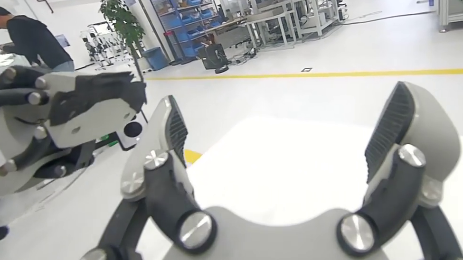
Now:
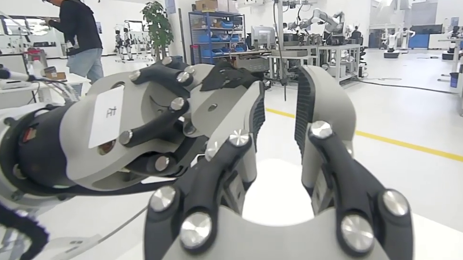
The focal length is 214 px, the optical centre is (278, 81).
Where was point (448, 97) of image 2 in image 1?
[428, 16]
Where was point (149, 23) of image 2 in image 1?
[112, 21]
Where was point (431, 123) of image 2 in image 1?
[413, 47]
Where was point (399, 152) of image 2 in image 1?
[386, 81]
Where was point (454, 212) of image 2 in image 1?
hidden
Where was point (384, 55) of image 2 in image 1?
out of view
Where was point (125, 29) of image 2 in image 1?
[92, 35]
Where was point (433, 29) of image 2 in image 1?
out of view
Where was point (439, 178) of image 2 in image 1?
hidden
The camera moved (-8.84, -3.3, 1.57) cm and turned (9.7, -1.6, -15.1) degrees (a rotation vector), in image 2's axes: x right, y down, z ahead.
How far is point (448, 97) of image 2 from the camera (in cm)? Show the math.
Match in image 1: (428, 16)
Lens distortion: small
Corrected for the turn = (428, 16) rotated by (-9.7, 1.6, 15.1) degrees = (441, 94)
Shift in x = 441 − 448 = -7 px, too small to triangulate
Depth by eye ≈ 321.2 cm
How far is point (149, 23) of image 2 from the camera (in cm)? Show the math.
Match in image 1: (112, 21)
Lens distortion: small
Corrected for the turn = (112, 21) rotated by (-9.7, 1.6, 15.1) degrees = (144, 22)
Shift in x = 144 − 149 = -5 px, too small to triangulate
Depth by eye ≈ 476.1 cm
